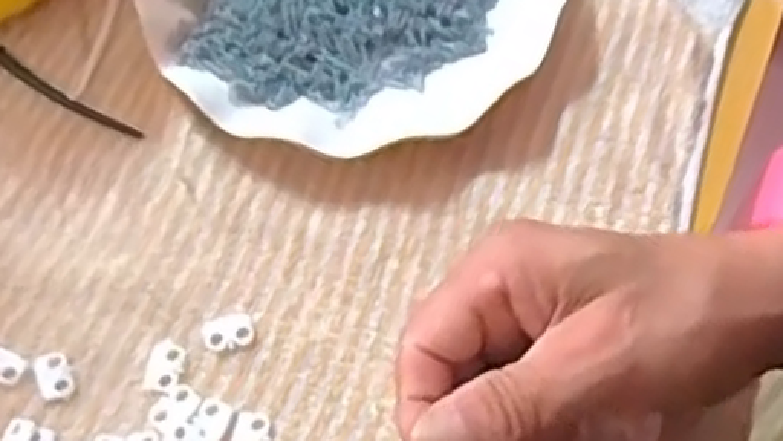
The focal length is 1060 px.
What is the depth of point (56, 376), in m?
0.394
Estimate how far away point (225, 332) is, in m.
0.401
